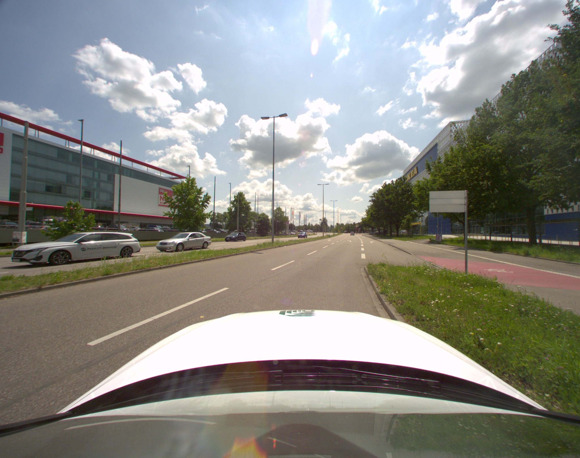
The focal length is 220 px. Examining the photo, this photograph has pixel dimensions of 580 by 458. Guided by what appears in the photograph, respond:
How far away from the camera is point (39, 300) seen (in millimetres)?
4454

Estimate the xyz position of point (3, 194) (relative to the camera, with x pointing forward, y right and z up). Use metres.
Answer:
(53.52, -71.56, 8.19)

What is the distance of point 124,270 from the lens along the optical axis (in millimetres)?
6892

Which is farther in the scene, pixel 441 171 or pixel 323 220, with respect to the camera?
pixel 323 220

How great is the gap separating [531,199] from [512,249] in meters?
6.86

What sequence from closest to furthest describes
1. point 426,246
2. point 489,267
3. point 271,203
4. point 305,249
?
point 489,267 → point 305,249 → point 271,203 → point 426,246

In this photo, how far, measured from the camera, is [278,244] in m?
19.6

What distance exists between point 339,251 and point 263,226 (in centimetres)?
4666

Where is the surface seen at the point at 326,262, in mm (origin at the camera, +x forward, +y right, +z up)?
(10963, 1657, -1757)

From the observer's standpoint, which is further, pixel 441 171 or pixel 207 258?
pixel 441 171

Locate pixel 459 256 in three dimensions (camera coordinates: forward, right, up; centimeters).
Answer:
(1387, 1059, -182)

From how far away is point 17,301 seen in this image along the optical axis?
169 inches

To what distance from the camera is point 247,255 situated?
41.2 feet

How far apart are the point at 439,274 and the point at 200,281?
7485 millimetres

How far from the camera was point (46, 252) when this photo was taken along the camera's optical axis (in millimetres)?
8975

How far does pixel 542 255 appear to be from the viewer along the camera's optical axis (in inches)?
487

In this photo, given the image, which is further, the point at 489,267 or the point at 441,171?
the point at 441,171

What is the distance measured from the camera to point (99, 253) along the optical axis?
35.3ft

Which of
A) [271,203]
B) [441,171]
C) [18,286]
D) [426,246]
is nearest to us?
[18,286]

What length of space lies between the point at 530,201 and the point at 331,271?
69.9 feet

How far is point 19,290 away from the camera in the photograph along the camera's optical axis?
15.4ft

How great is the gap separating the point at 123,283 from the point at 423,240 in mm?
37790

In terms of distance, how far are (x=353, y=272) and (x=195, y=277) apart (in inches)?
223
